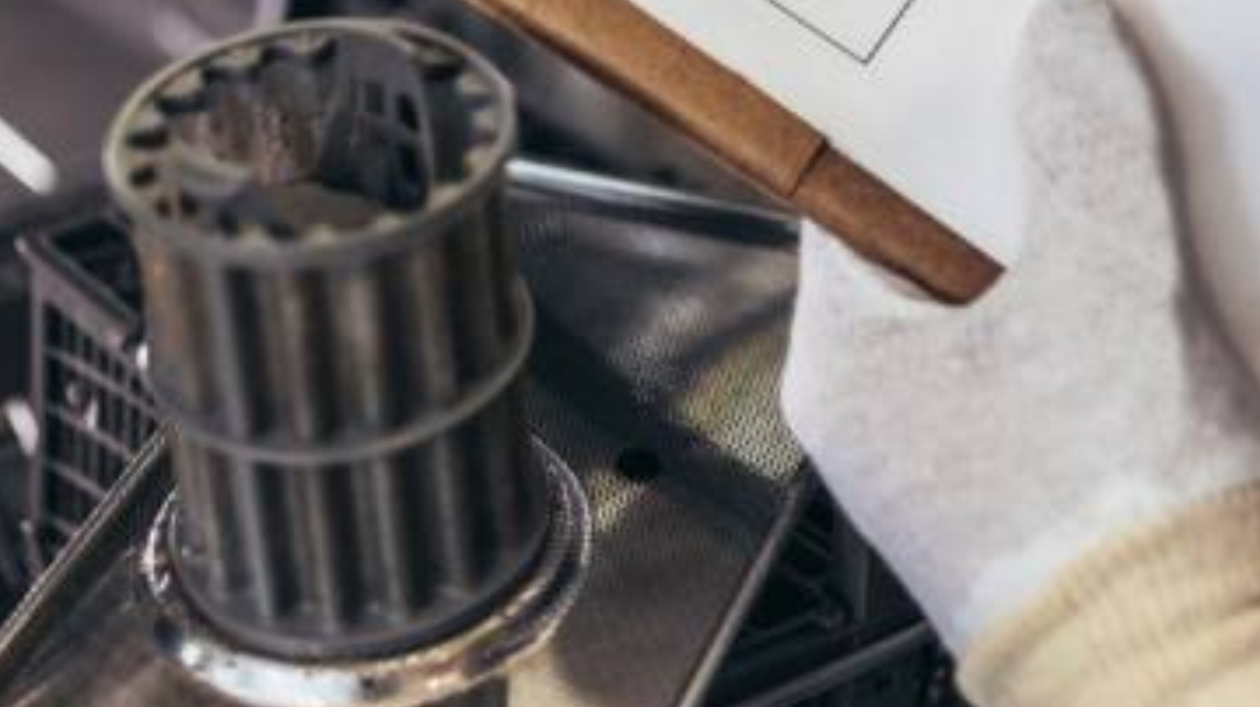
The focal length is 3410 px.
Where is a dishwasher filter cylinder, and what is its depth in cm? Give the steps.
Position in the image: (337, 337)
Edges: (302, 29), (372, 652)
Size in pixels = sqrt((372 - 302)^2 + (652 - 29)^2) = 627 px
Actual size ≈ 10.0 cm
Depth = focal length * actual size / size in pixels = 3410 * 10.0 / 627 = 54.4 cm
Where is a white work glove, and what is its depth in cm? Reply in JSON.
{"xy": [1097, 477], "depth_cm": 58.5}
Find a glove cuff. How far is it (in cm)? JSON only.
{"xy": [1191, 663], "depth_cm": 57.0}
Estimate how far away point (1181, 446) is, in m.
0.58
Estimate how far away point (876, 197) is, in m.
0.62
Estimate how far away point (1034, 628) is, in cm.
58.0
